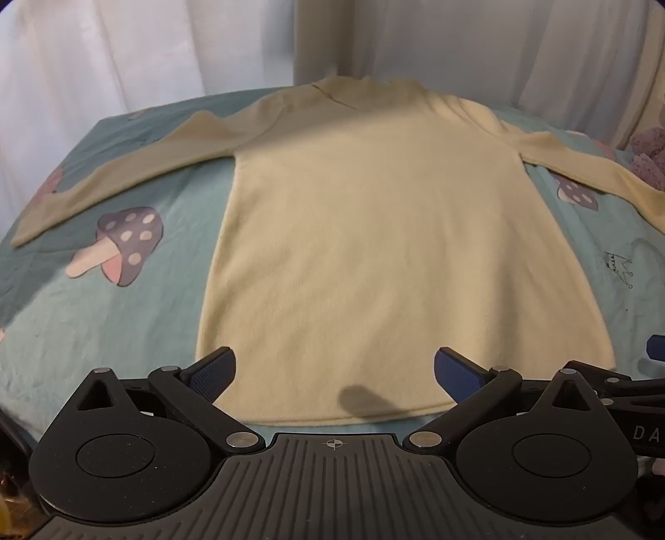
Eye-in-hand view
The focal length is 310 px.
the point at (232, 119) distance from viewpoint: 0.420 m.
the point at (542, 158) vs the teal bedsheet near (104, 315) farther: The point at (542, 158).
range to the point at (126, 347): 0.220 m.
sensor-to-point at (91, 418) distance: 0.055 m.
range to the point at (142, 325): 0.235 m.
